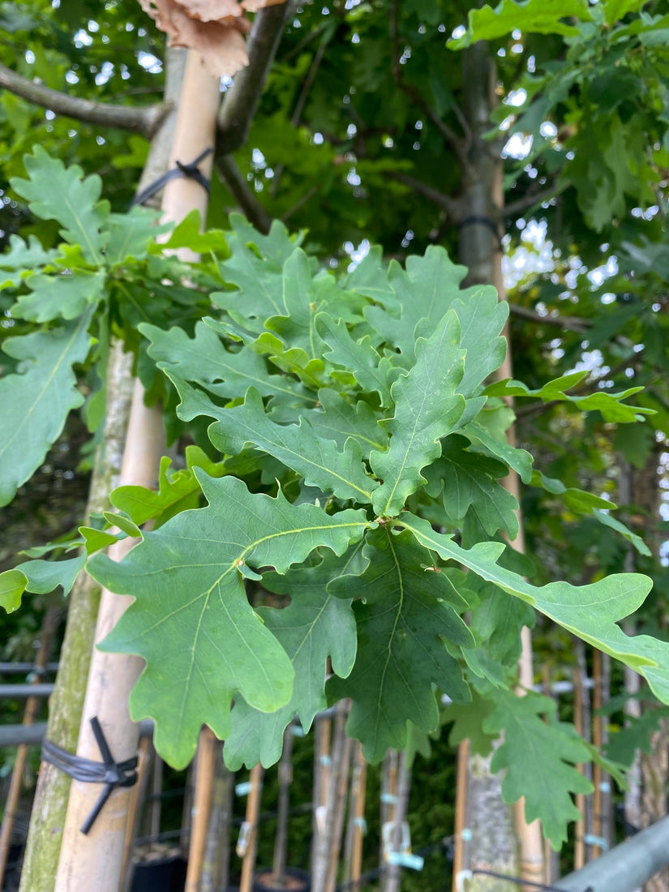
How much jaw opening does the dark tree branch @ (242,193) require (millimeters)? Just the number.
23

Is it the tree trunk @ (488,272) or the black plastic tie @ (94,769) that's closer to the camera?
black plastic tie

Work out how far the dark tree branch @ (242,193) is from the camera's viewpoint. I need it in millimeters. Just the number.
1121

